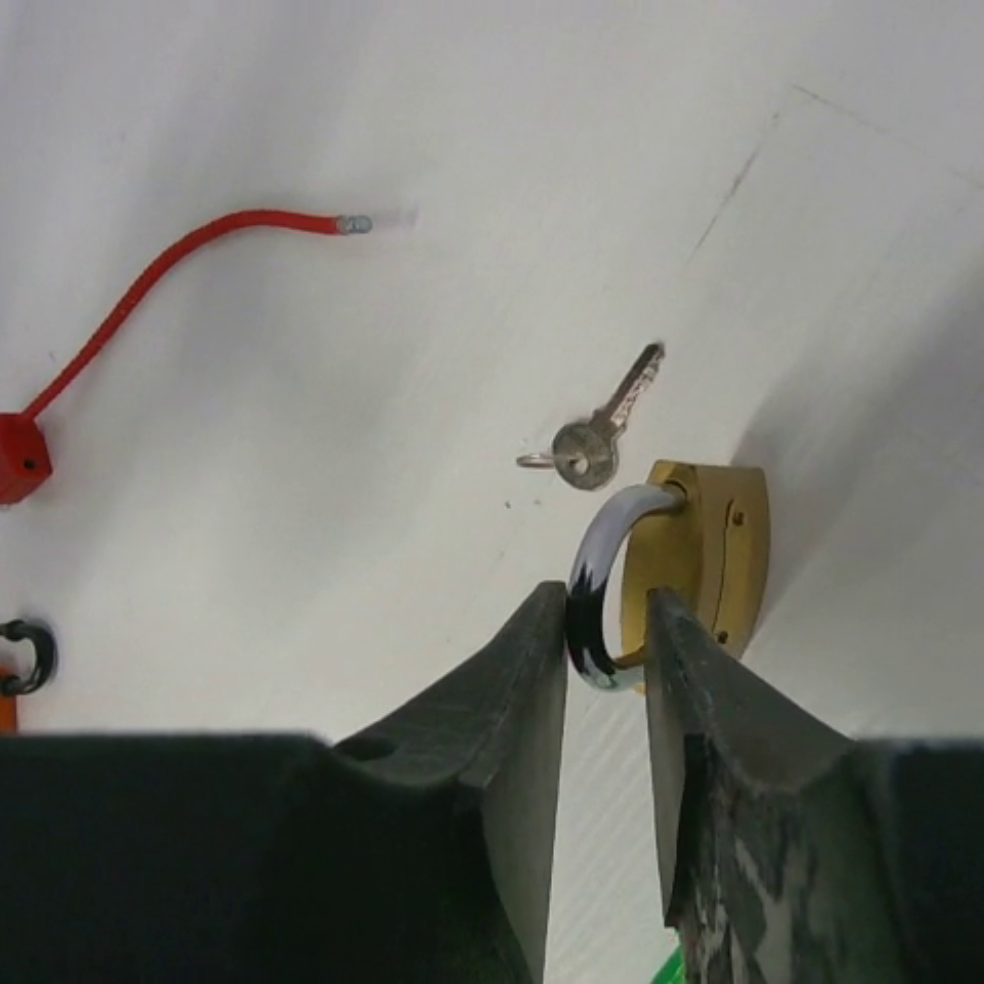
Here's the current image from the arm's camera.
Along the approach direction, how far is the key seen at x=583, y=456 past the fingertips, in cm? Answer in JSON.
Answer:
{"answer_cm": 6.5}
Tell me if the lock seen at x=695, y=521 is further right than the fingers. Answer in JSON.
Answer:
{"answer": true}
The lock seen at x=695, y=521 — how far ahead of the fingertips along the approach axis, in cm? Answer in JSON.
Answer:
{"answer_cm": 1.6}
